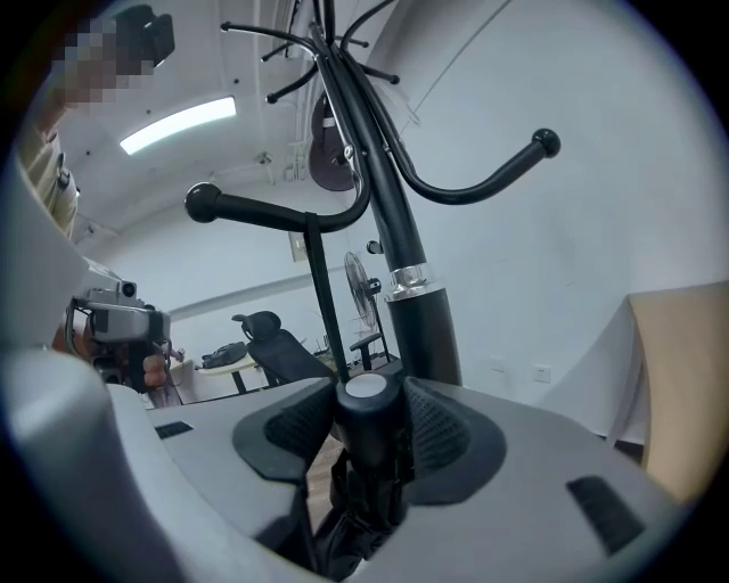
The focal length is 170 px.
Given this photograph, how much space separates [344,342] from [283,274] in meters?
1.284

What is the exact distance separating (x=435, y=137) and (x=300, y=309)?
91.98 inches

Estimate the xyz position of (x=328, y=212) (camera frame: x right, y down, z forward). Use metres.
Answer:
(-0.613, -1.255, 2.514)

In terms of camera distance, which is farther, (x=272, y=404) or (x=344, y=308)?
(x=344, y=308)

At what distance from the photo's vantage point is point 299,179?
239.2 cm

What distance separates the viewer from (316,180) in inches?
12.10

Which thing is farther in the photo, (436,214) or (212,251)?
(212,251)

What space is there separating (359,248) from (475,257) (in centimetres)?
174.1

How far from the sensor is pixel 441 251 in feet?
3.635

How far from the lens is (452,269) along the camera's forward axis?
1055 millimetres

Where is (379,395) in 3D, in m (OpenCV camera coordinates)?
(0.007, 0.062, 0.094)

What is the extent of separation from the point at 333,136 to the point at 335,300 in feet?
7.228

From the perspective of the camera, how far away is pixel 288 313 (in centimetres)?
222.4

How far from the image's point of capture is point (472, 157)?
2.277 feet

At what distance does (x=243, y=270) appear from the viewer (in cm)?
203.0

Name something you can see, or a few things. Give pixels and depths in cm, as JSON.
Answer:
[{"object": "coat stand", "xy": [393, 228], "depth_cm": 12.5}, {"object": "umbrella handle", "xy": [367, 416], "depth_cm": 8.6}]

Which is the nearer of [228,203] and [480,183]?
[228,203]

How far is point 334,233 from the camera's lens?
99.34 inches
